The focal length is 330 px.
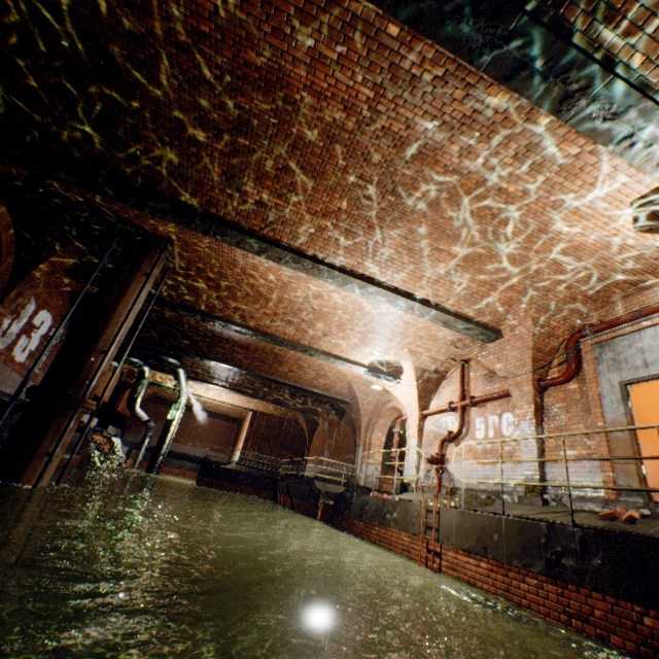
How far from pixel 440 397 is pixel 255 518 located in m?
15.2

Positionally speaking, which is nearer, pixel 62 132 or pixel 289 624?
pixel 62 132

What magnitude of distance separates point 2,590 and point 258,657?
300 inches

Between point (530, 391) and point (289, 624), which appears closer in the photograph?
point (530, 391)

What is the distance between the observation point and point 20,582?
1060 cm

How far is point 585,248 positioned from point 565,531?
4897 millimetres

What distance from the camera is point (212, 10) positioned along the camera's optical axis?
4.04 m

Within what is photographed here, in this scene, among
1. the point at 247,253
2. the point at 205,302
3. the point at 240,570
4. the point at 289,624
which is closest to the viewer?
the point at 247,253

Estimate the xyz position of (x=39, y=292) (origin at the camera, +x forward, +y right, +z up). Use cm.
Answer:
(1041, -916, 116)

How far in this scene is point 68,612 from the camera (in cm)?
1045

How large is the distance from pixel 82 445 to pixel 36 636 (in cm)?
599

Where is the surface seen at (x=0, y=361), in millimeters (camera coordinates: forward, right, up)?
(10484, -10468, -1032)

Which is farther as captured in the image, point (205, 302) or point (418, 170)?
point (205, 302)

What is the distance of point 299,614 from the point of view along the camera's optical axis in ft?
39.4

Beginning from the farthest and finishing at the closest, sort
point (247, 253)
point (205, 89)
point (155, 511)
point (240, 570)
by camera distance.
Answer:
point (155, 511), point (240, 570), point (247, 253), point (205, 89)

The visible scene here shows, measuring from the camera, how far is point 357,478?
16.1 m

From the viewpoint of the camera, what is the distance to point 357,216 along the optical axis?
659 centimetres

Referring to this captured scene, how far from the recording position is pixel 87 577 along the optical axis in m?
13.4

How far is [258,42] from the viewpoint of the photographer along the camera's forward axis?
426cm

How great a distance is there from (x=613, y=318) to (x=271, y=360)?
479 inches

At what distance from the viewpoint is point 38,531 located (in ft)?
39.5

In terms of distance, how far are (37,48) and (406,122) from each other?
222 inches

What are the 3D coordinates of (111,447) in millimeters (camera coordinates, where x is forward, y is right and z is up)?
(17297, -11432, -6189)
